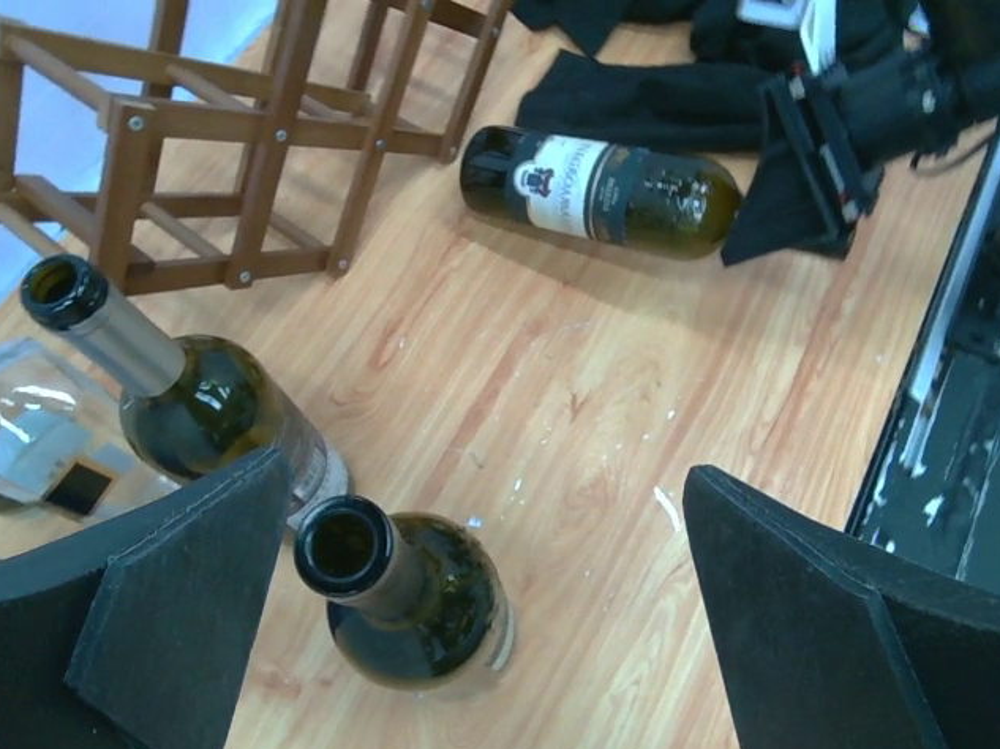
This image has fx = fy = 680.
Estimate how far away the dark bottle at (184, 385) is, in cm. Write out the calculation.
Actual span ≈ 6.6 cm
Endpoints: (144, 458), (212, 337)
Span in the image = sqrt((212 - 144)^2 + (458 - 337)^2) = 139 px
Depth = focal length * actual span / span in the image = 680 * 6.6 / 139 = 32.3 cm
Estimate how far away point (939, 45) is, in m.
0.34
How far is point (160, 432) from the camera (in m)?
0.32
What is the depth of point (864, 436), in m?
0.49
